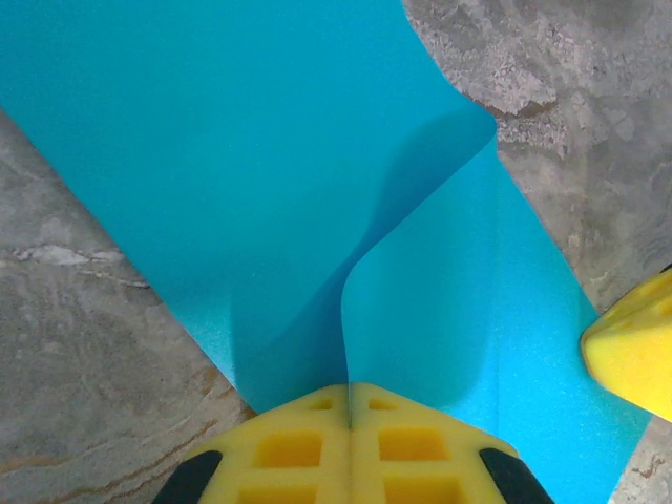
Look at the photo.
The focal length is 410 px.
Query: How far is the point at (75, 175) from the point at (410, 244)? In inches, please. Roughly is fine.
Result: Around 3 inches.
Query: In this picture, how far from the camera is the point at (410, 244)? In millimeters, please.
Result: Around 106 millimeters.
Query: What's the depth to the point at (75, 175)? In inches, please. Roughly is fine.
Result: Around 3 inches.
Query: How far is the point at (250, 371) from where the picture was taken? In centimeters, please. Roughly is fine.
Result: Around 9 centimeters.
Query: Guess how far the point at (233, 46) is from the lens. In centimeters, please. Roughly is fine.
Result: Around 9 centimeters.
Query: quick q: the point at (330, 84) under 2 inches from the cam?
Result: No.
